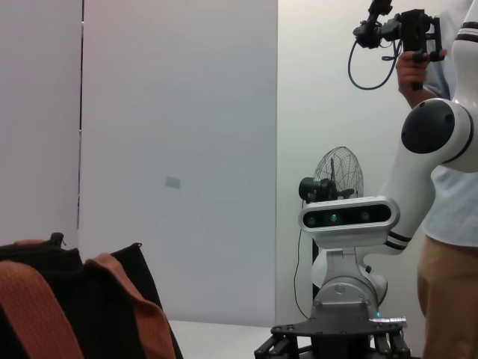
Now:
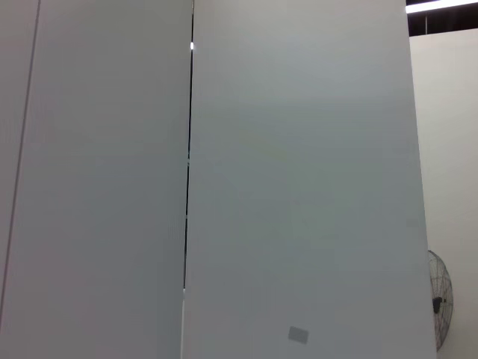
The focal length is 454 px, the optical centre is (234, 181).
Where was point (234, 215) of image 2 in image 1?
[123, 85]
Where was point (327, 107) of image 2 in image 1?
out of view
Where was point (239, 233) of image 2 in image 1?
[127, 101]
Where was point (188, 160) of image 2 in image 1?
[82, 34]
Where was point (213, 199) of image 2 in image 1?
[104, 70]
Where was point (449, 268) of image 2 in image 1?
[362, 163]
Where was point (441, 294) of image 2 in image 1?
[353, 186]
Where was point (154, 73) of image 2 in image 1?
out of view
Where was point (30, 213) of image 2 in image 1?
out of view
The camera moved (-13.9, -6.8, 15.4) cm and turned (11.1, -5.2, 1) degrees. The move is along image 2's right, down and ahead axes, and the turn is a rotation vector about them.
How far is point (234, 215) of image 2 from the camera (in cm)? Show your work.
Same point in image 1: (123, 85)
Lens distortion: small
Without the rotation = (123, 85) rotated by (-11.1, 5.2, -1) degrees = (167, 177)
Shift in x = 167 - 234 = -67 px
Pixels from centre = 167 - 234 = -67 px
Depth = (focal length * move right - pixels from centre * move ahead) / shift = (454 * (-13.9) - (-67) * 15.4) / (-67) = (-6310.6 - (-1031.8)) / (-67) = -5278.8 / (-67) = 78.8 cm
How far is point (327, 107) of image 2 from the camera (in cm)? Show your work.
Same point in image 1: out of view, so can't triangulate
Depth by eye: about 79.1 cm
